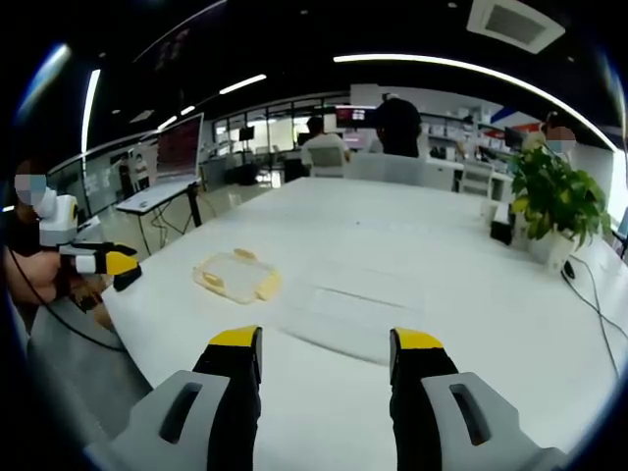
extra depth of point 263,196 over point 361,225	31cm
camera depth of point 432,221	59cm
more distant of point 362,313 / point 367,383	point 362,313
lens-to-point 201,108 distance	445cm
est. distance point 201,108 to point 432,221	669cm
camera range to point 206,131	464cm
